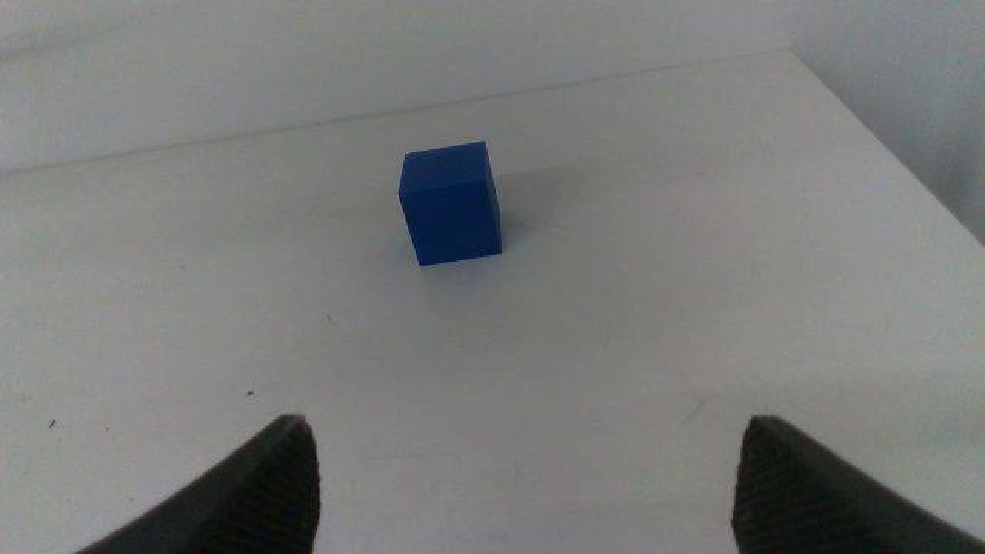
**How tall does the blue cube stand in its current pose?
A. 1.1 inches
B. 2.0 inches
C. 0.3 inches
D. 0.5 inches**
B

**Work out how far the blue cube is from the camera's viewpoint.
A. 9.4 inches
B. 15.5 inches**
B

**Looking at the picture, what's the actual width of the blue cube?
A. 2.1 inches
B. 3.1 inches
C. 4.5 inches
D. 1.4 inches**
A

